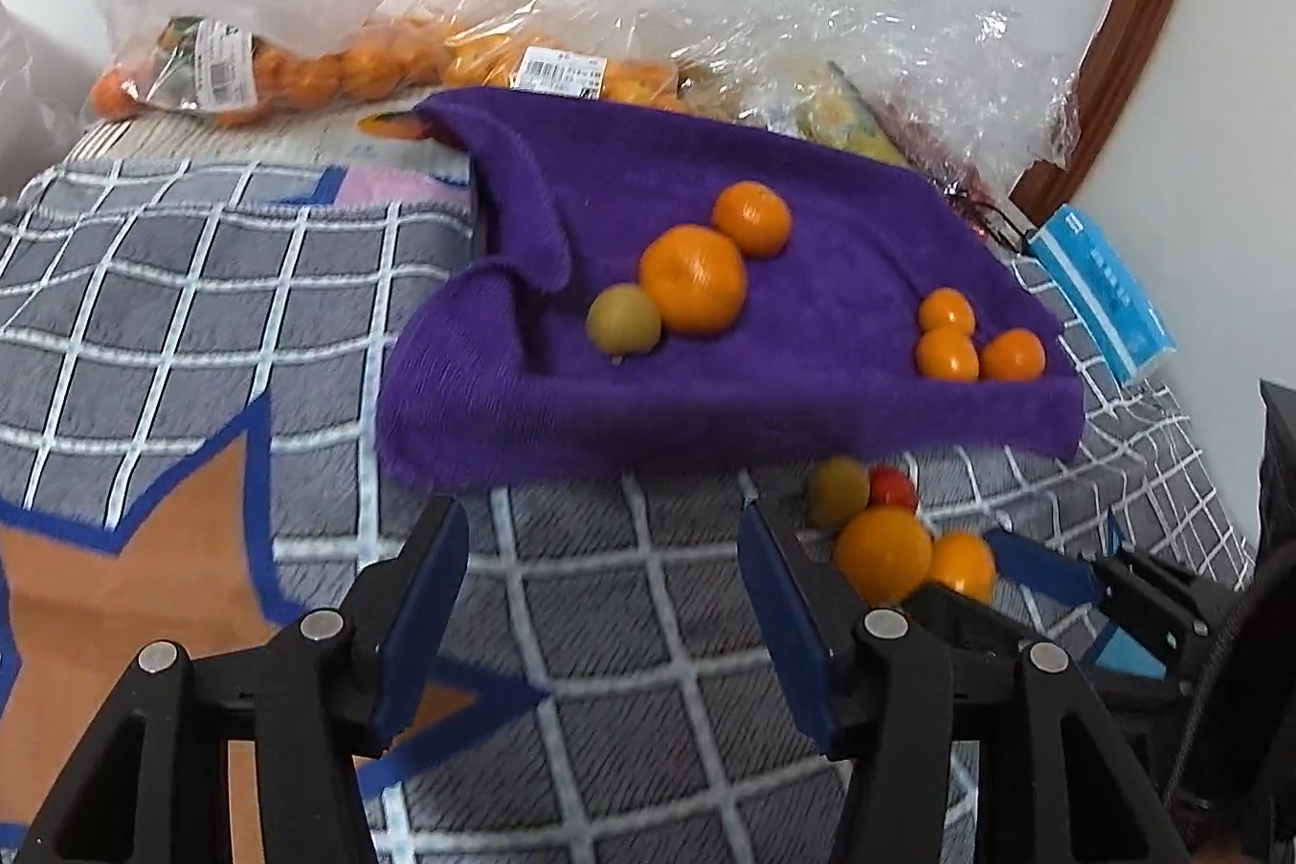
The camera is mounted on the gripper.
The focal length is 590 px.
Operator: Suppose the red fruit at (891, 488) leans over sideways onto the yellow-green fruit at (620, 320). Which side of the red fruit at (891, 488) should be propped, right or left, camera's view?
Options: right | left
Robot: left
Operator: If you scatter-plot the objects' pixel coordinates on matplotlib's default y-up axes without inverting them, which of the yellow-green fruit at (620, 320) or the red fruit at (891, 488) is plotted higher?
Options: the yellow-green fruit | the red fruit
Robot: the red fruit
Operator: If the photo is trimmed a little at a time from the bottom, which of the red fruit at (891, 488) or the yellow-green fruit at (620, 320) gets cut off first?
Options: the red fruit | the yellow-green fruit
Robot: the red fruit
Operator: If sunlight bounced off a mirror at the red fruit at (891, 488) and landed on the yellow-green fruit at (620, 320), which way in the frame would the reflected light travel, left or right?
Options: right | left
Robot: left
